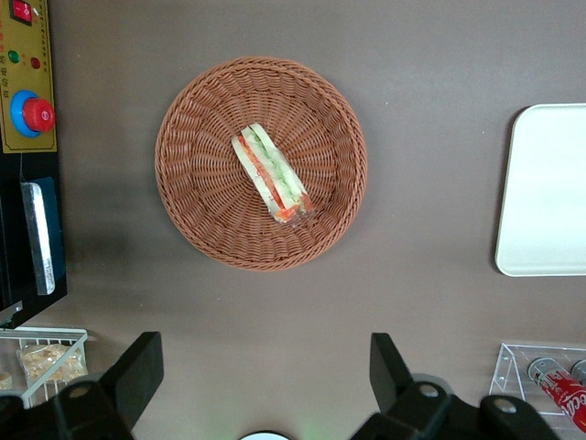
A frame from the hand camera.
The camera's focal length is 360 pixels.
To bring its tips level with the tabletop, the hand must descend 15.9 inches.
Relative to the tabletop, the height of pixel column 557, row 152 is 0.0 inches.
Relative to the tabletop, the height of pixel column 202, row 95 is 1.6 inches.
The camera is 21.5 inches above the tabletop.
